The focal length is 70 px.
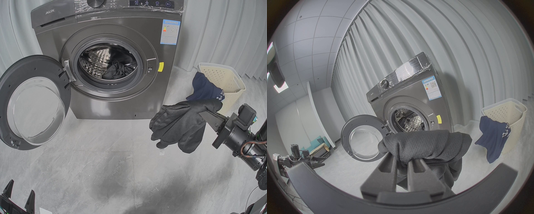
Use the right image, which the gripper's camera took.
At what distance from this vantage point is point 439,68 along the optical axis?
0.725 meters

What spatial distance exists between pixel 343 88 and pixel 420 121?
2638 mm

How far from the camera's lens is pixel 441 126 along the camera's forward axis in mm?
379

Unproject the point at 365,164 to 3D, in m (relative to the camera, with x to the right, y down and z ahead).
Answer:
(-0.546, 0.892, 0.842)

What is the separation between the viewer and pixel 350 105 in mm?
2079

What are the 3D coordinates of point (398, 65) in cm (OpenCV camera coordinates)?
(-3.8, -57.1, 90.6)

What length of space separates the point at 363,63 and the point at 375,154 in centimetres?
148.9

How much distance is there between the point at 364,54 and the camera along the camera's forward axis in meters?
1.095

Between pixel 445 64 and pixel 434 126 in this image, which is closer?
pixel 434 126

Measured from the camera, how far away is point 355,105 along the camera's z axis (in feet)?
6.069

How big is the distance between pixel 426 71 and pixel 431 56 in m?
0.606

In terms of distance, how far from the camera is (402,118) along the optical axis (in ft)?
2.906

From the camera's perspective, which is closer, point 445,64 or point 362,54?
point 445,64

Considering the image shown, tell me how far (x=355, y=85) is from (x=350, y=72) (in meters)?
0.378

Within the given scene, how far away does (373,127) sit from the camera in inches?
22.60

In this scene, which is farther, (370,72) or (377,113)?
(370,72)

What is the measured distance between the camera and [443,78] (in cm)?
74.3

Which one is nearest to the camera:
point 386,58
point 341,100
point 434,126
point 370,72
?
point 434,126

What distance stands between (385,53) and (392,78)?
81.2 centimetres

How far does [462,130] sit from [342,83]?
10.390 feet

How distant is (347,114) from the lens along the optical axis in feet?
8.585

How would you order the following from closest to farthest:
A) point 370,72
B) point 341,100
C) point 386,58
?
point 386,58 < point 370,72 < point 341,100

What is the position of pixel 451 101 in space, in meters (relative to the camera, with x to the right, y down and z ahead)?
(0.635, -0.060, 0.794)
